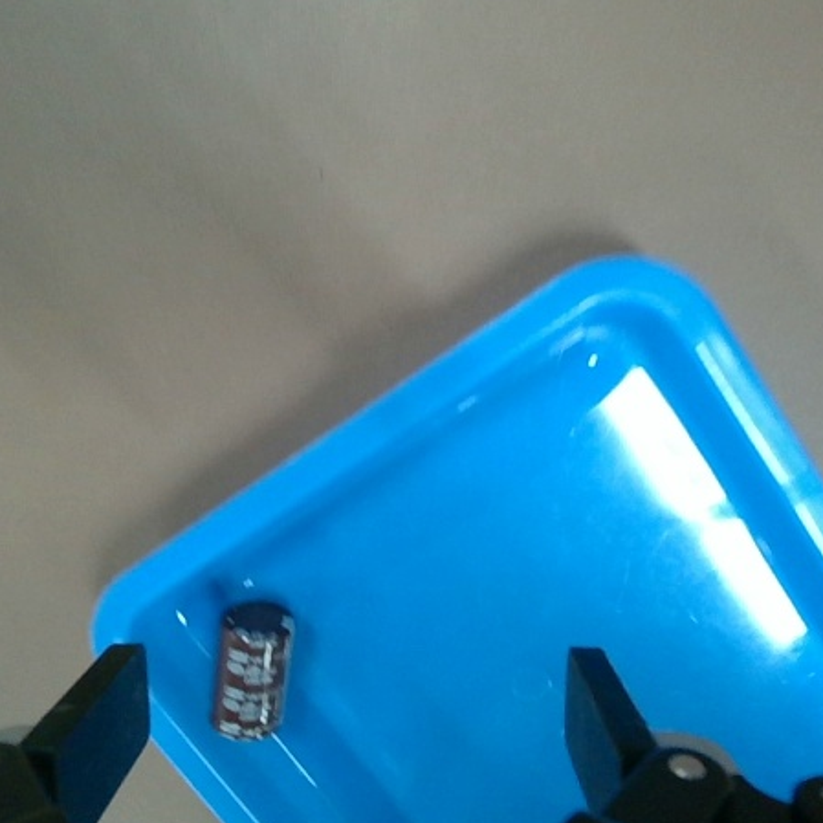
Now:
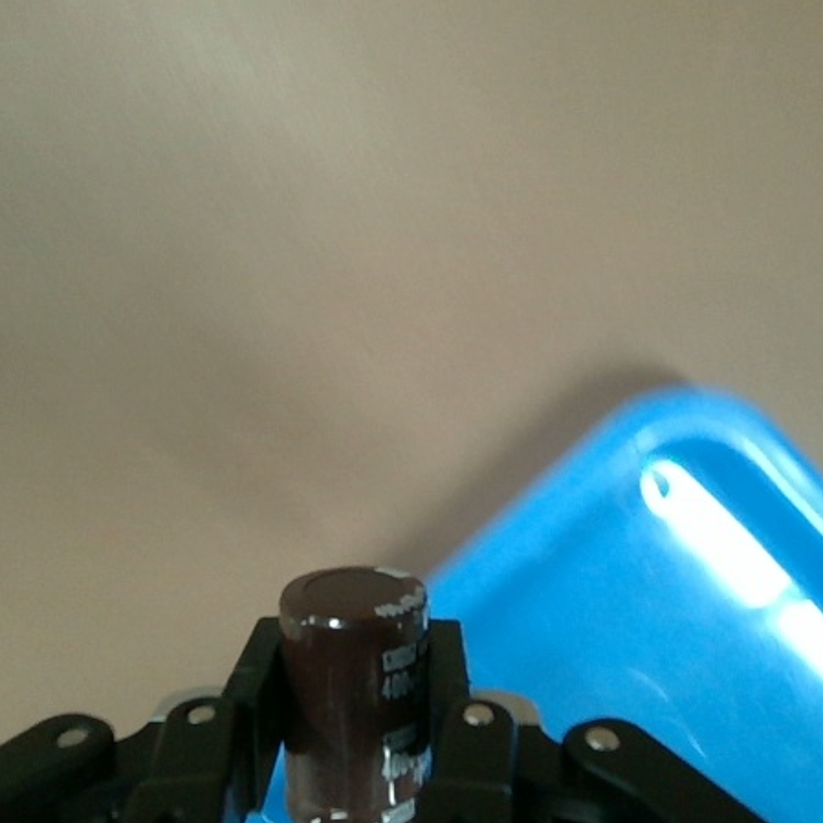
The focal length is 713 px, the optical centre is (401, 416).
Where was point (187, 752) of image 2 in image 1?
on the gripper
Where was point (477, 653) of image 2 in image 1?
[392, 504]
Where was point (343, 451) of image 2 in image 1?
[280, 286]
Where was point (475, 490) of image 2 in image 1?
[410, 342]
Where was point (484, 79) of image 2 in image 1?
out of view
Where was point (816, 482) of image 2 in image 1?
[745, 371]
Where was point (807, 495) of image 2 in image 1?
[734, 382]
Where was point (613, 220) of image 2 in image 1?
[592, 71]
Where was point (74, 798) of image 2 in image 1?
on the gripper
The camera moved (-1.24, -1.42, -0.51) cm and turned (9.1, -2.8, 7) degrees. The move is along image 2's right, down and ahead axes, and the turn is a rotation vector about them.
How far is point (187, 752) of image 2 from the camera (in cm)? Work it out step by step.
Match in image 1: it moves with the camera, so can't triangulate
Depth by eye ≈ 10.6 cm
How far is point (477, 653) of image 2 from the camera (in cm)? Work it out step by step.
Match in image 1: (392, 504)
Lens distortion: small
With the camera's turn undone = (392, 504) rotated by (-9.1, 2.8, -7) degrees = (445, 620)
Disparity in y = 620 - 653 = -33 px
Pixels from centre = 620 - 416 = 204 px
Depth = (focal length · move down - pixels from centre · move ahead) / disparity = (713 · (-1.42) - 204 · (-0.51)) / (-33) = (-1012.46 - (-104.04)) / (-33) = -908.42 / (-33) = 27.5 cm
